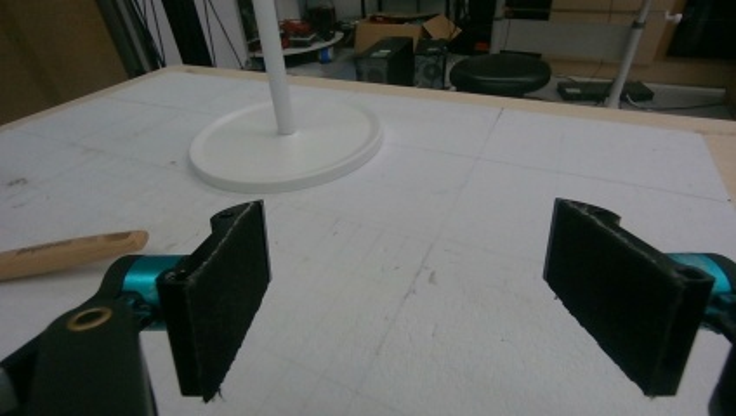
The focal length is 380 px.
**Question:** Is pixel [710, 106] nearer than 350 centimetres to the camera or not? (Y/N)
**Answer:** Y

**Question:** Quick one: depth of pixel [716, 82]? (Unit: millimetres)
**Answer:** 1946 millimetres

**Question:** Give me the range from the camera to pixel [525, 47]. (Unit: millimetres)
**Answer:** 1915 millimetres

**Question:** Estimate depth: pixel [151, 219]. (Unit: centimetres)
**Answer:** 32 centimetres

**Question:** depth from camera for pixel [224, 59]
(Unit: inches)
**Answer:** 93 inches

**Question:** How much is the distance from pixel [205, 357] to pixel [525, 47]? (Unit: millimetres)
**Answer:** 2195 millimetres

